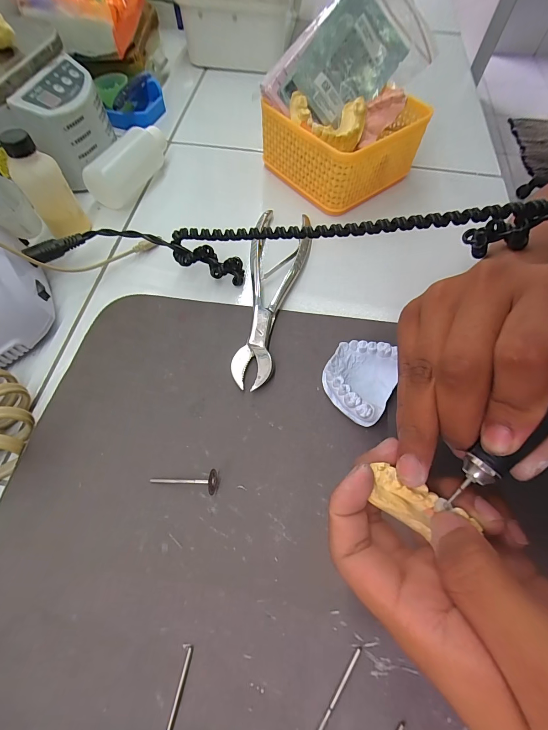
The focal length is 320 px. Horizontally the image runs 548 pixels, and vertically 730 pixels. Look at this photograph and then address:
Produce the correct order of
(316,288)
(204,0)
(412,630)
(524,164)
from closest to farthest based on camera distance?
(412,630)
(316,288)
(204,0)
(524,164)

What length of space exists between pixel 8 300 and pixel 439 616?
11.94 inches

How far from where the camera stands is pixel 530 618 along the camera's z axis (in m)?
0.099

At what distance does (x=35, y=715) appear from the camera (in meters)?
0.162

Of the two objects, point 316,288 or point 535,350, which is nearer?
point 535,350

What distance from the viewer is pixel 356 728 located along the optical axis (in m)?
0.161

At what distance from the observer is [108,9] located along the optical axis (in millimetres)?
356

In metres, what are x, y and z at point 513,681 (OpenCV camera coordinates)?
(0.071, 0.094, 0.095)

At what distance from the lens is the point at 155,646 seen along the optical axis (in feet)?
0.567

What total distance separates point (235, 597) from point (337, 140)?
36.1cm

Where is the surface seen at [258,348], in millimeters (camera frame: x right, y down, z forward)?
(-12, -13, 251)

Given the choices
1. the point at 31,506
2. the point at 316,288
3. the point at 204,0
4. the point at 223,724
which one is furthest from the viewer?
the point at 204,0

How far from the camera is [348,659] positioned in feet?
0.558

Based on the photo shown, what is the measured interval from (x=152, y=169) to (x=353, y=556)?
398mm

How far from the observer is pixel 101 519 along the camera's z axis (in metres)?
0.201

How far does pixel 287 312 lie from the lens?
0.278m

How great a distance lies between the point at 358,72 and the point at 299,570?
44.2 centimetres

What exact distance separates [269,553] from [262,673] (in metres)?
0.055

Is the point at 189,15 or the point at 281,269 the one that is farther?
the point at 189,15

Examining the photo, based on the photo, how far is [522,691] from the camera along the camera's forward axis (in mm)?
93

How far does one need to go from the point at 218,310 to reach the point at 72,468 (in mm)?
158

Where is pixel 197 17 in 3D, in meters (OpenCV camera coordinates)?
(-0.100, -0.457, 0.422)

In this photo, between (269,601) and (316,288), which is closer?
(269,601)
